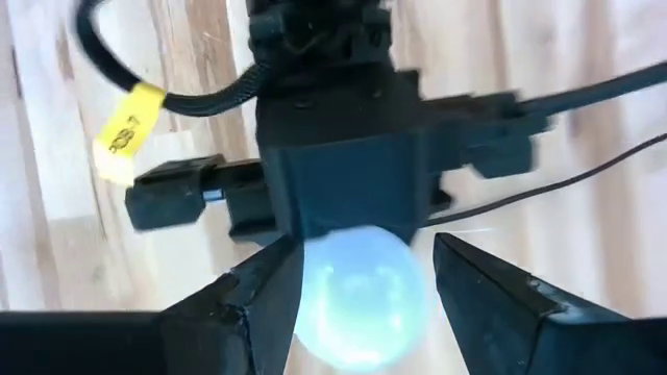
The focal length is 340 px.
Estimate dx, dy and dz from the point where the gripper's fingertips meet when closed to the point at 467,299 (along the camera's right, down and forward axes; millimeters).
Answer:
(21, 9, -27)

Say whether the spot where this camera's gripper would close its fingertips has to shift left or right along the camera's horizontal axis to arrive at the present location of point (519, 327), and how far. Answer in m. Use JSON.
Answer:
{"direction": "right", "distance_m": 0.024}

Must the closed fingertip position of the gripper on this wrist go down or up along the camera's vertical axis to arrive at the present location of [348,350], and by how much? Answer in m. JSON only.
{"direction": "down", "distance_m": 0.047}

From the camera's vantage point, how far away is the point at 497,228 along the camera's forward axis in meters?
0.269

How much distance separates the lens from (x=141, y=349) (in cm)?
3.5

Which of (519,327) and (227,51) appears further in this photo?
(227,51)

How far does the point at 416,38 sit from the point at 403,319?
0.222m

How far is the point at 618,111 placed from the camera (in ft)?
0.877

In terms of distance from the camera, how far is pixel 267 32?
0.431 feet

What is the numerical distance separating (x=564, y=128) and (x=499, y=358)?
262 mm

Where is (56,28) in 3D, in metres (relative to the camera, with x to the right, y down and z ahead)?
(-0.230, -0.131, 0.274)

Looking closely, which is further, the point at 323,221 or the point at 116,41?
the point at 116,41

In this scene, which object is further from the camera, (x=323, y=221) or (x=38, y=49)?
(x=38, y=49)

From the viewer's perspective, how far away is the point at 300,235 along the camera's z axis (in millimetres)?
108

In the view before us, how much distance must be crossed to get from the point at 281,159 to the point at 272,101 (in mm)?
30

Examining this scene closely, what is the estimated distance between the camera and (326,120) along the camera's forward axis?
0.103 meters

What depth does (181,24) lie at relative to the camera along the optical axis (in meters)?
0.273

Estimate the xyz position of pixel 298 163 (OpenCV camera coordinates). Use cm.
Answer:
(-1.1, -0.7, 9.8)

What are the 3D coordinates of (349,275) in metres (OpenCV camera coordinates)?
(0.005, 0.035, 0.137)

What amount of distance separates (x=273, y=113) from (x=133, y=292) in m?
0.244

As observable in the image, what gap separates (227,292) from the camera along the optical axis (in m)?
0.066

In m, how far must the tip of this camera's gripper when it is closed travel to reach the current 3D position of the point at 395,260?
0.039

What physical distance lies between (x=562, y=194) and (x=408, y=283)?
0.657 feet

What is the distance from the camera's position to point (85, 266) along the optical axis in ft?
0.899

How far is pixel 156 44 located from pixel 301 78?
8.41 inches

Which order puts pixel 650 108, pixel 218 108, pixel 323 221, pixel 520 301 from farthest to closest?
pixel 650 108 → pixel 218 108 → pixel 323 221 → pixel 520 301

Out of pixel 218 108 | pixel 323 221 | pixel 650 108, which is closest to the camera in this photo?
pixel 323 221
